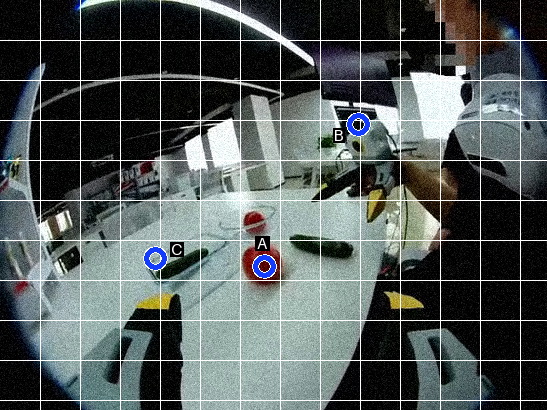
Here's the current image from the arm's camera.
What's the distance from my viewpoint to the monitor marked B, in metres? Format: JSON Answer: {"value_m": 0.86}
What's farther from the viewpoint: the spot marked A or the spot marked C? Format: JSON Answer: {"value": "spot marked C"}
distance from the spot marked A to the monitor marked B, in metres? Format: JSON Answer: {"value_m": 0.92}
